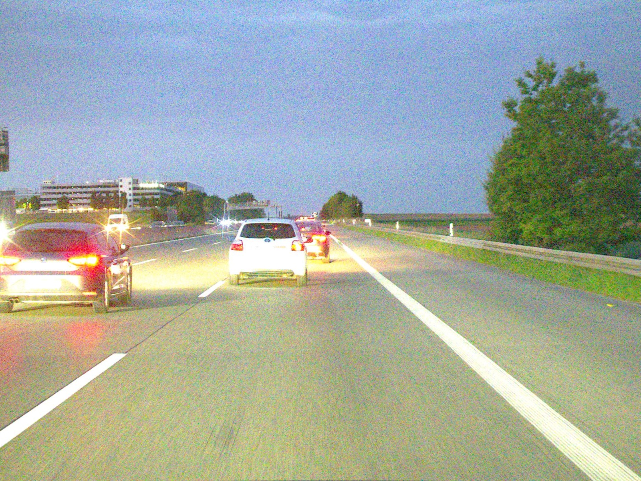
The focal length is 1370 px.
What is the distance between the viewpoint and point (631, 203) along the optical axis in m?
56.5

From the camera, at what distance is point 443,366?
46.8 feet

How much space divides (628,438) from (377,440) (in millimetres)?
1764

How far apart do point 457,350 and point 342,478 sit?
7979 mm

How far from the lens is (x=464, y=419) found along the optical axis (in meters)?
10.5

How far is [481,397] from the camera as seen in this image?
11.8 metres

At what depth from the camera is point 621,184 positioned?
5146cm

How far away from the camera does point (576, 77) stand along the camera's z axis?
54101 millimetres

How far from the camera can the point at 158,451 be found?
9029mm

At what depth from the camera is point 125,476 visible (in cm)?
816

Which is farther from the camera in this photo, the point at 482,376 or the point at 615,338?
the point at 615,338

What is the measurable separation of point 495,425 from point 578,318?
11317 millimetres

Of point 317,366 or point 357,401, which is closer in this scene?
point 357,401

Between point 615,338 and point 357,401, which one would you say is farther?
point 615,338

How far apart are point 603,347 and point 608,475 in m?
8.31

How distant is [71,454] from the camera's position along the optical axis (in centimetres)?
886

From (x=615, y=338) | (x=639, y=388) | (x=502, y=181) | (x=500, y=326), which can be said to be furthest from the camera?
(x=502, y=181)

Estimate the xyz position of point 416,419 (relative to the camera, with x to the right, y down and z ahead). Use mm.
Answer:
(734, 1356, 10476)

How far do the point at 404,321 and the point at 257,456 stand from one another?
11545 millimetres

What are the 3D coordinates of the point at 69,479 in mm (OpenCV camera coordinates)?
(-1467, 1387, 8032)

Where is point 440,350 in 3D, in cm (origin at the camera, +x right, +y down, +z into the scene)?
(138, 126, 1583)

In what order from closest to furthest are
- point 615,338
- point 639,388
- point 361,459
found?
point 361,459 → point 639,388 → point 615,338

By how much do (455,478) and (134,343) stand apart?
9097 millimetres
